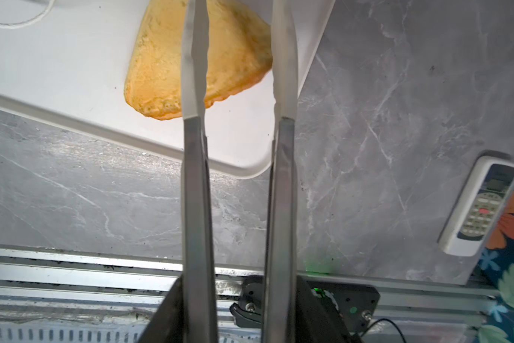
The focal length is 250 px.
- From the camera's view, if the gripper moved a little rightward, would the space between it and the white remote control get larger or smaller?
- smaller
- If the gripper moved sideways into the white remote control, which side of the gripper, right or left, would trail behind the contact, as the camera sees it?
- left
